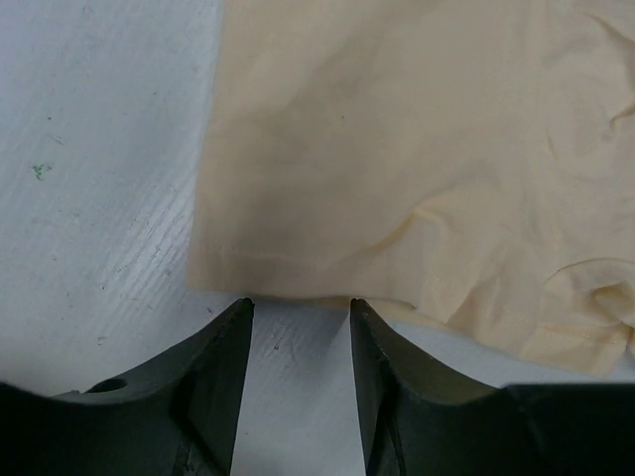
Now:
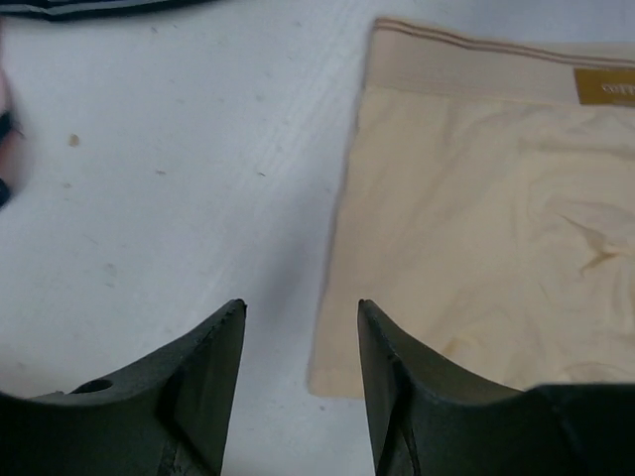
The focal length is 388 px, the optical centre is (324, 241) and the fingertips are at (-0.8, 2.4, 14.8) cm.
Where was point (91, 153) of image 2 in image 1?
out of view
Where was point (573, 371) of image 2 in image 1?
[578, 270]
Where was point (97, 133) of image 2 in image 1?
out of view
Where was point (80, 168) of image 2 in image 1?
out of view
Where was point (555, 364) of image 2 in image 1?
[553, 259]
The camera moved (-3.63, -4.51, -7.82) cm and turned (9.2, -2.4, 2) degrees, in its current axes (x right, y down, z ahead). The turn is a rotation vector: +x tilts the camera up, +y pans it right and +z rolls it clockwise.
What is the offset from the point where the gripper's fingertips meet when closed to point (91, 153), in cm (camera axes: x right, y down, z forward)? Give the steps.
Same point in image 1: out of view, so can't triangulate
Depth by eye: about 20.3 cm
Right of the camera = (x - centre x) * depth / focal length = (91 - 324) * 20.3 / 388 = -12.2 cm
Down from the camera = (y - centre y) * depth / focal length = (153 - 241) * 20.3 / 388 = -4.6 cm
Offset = (right, down, depth) - fingertips = (-12.2, -4.6, 20.3) - (-0.8, 2.4, 14.8) = (-11.4, -7.0, 5.5) cm
Between the fingers? no
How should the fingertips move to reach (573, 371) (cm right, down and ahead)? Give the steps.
Same point in image 1: (578, 270)
Lens distortion: small
Without the rotation = (578, 270) rotated by (-9.2, 2.4, -2) degrees = (610, 326)
Disparity in y = 326 - 371 = -45 px
Pixels from centre = 326 - 241 = 85 px
Depth = (focal length * move down - pixels from centre * move ahead) / disparity = (388 * (-4.51) - 85 * (-7.82)) / (-45) = (-1749.88 - (-664.7)) / (-45) = -1085.18 / (-45) = 24.1 cm
Right of the camera: about 15.8 cm
Down from the camera: about 8.2 cm
Offset = (right, down, depth) - fingertips = (15.8, 8.2, 24.1) - (-0.8, 2.4, 14.8) = (16.6, 5.8, 9.3) cm
Between the fingers? no
